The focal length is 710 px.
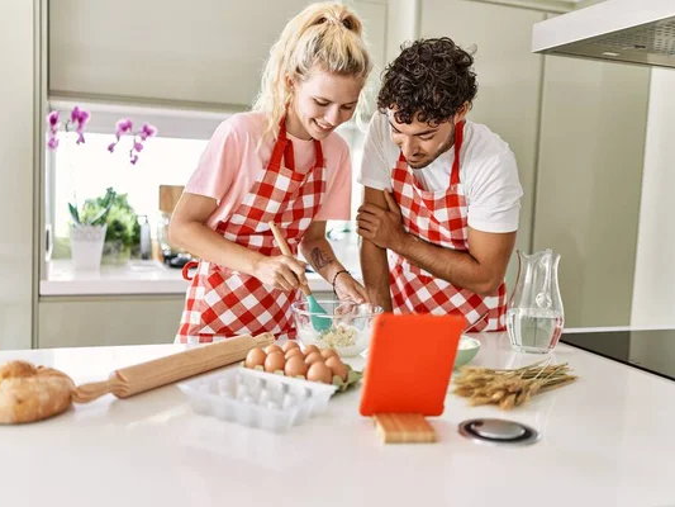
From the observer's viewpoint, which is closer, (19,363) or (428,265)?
(19,363)

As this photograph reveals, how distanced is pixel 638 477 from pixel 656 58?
1.10 meters

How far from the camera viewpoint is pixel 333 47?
1.36m

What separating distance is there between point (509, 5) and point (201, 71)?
3.65 feet

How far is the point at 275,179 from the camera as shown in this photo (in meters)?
1.54

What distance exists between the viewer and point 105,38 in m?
2.25

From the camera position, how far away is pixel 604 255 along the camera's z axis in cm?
272

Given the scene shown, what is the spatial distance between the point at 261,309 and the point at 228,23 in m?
1.20

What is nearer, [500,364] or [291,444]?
[291,444]

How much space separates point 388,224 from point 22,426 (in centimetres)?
95

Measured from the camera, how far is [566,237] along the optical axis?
2.69 meters

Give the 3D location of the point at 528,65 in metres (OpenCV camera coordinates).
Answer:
(0.70, -0.69, 2.57)

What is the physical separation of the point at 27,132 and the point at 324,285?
40.1 inches

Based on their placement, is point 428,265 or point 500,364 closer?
point 500,364

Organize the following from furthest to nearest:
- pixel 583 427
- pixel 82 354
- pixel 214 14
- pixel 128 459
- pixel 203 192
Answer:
pixel 214 14
pixel 203 192
pixel 82 354
pixel 583 427
pixel 128 459

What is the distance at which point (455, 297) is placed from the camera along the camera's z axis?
65.5 inches

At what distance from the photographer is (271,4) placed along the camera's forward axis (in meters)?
2.40

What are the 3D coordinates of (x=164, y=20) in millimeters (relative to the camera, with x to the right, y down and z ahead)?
(-560, -750, 2294)

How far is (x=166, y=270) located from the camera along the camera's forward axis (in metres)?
2.52

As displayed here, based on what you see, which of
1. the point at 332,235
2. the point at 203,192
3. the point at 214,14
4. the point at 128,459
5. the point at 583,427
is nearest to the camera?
the point at 128,459

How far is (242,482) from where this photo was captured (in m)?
0.71

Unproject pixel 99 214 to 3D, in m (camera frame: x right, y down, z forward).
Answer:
(-0.84, -0.14, 2.52)

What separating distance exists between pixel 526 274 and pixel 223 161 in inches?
26.0
